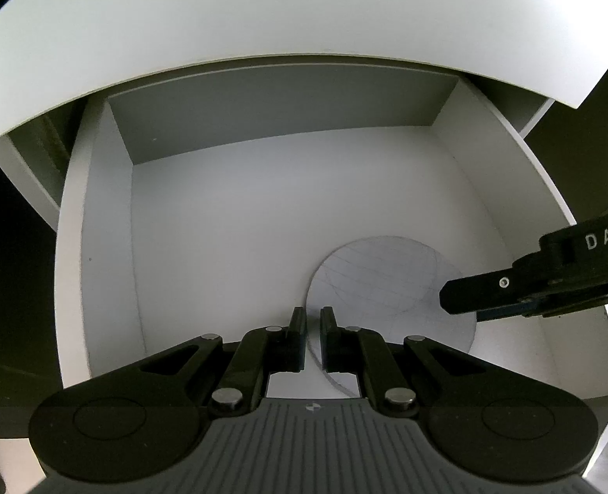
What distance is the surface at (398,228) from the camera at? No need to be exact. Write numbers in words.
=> twenty-one centimetres
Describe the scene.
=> A black gripper with two jaws reaches over a pale, open drawer. A flat, round grey disc lies inside it, towards the right. Another black gripper-like part comes in from the right edge, and a white surface crosses the top of the view.
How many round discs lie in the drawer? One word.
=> One
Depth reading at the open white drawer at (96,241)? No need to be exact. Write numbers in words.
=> twelve centimetres
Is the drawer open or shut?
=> The drawer is open.
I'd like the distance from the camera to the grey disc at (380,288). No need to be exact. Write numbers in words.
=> seventeen centimetres
